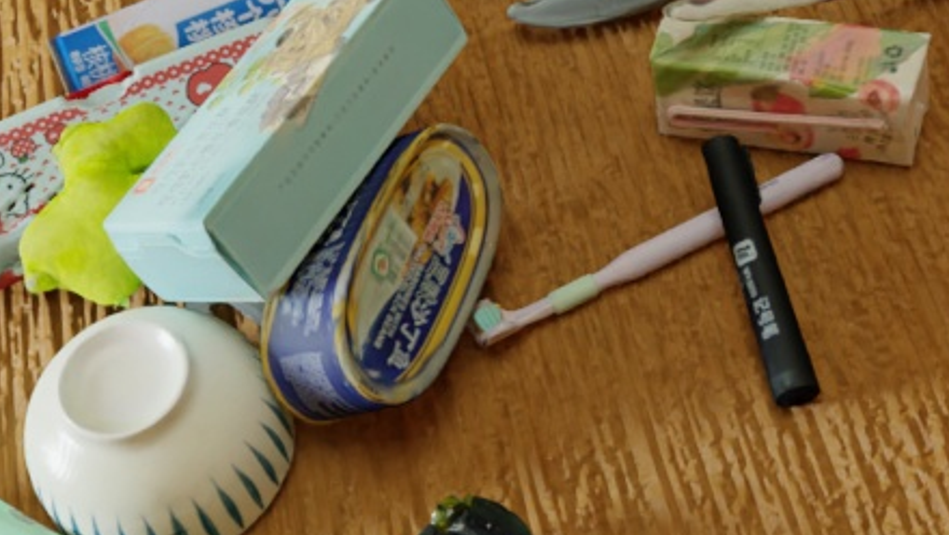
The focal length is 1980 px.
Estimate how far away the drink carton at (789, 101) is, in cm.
91.4
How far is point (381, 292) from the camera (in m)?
0.840
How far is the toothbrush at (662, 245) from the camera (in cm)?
89.1
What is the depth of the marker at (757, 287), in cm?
86.1
